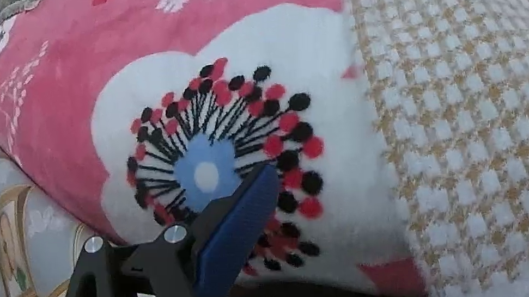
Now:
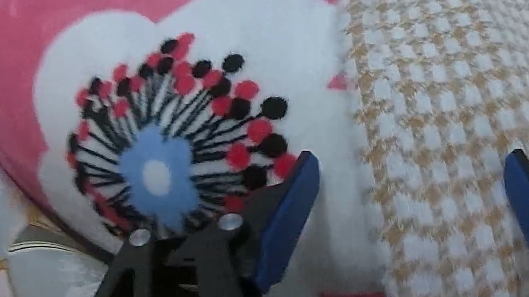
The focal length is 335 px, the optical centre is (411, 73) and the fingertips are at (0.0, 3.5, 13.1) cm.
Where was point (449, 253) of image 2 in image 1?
[459, 201]
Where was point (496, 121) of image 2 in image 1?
[486, 76]
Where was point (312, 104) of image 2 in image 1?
[330, 93]
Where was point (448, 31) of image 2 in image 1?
[439, 14]
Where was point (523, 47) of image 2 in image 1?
[510, 14]
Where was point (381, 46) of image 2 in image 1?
[383, 36]
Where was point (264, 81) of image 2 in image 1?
[289, 83]
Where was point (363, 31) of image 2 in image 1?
[366, 27]
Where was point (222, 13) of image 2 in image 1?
[248, 37]
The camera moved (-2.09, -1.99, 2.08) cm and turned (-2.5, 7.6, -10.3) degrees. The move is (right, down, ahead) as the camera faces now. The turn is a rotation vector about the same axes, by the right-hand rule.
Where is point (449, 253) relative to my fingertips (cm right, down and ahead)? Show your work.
Same point in image 1: (459, 201)
Lens distortion: too large to triangulate
Depth ≈ 10.9 cm
Right of the camera ≈ 1.4 cm
Down from the camera ≈ 6.6 cm
Offset = (right, down, depth) - fingertips = (1.4, 6.6, 10.9) - (0.0, 3.5, 13.1) = (1.4, 3.1, -2.2) cm
Between the fingers? no
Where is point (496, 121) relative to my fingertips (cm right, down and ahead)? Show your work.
Same point in image 1: (486, 76)
Lens distortion: small
Corrected for the turn = (486, 76) rotated by (2.5, -7.6, 10.3) degrees = (440, 71)
Disparity in x = 440 - 496 = -56 px
Pixels from centre = 440 - 411 = 29 px
Depth = (focal length * move right - pixels from centre * move ahead) / disparity = (335 * (-2.09) - 29 * 2.08) / (-56) = (-700.15 - 60.32) / (-56) = -760.47 / (-56) = 13.6 cm
Right of the camera = (x - centre x) * depth / focal length = (496 - 411) * 13.6 / 335 = 3.5 cm
Down from the camera = (y - centre y) * depth / focal length = (121 - 73) * 13.6 / 335 = 1.9 cm
Offset = (right, down, depth) - fingertips = (3.5, 1.9, 13.6) - (0.0, 3.5, 13.1) = (3.5, -1.6, 0.5) cm
Between the fingers? maybe
